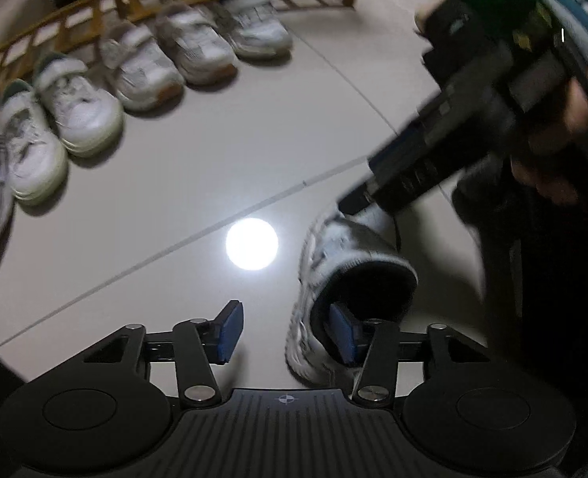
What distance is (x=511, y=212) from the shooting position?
259 mm

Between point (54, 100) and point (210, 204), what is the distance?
22.3 centimetres

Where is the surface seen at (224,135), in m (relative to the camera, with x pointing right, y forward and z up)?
(-0.069, 0.281, 0.104)

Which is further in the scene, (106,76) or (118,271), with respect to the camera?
(106,76)

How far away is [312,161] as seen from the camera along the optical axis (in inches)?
11.17

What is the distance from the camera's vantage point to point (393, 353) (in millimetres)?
80

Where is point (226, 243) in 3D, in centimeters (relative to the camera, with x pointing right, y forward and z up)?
(-5.6, 24.3, -0.4)

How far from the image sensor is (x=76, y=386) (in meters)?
0.051

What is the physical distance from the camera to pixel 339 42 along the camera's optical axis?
37.7cm

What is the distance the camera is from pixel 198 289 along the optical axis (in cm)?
22.6

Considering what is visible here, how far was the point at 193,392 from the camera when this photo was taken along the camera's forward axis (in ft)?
0.199

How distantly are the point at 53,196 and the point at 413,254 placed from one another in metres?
0.369

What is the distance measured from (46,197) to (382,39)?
0.530 meters

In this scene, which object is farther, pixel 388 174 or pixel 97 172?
pixel 97 172

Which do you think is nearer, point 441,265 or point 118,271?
point 118,271

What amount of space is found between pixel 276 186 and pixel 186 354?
20.7 cm

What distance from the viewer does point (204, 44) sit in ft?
0.890
